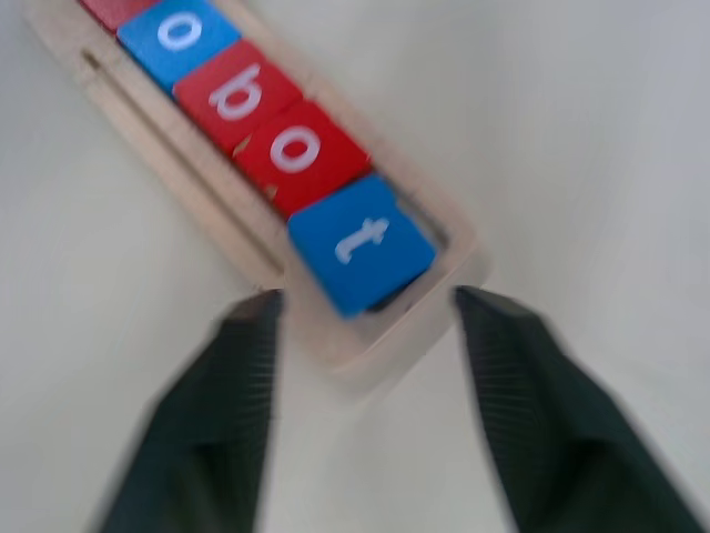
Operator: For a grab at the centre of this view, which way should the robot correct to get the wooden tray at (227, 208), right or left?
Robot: Left
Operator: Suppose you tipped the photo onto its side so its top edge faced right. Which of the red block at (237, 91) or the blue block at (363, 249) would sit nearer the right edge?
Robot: The red block
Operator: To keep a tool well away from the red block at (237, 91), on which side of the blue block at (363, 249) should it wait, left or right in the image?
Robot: Right
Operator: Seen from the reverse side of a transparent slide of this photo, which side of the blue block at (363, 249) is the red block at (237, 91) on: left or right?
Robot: Right
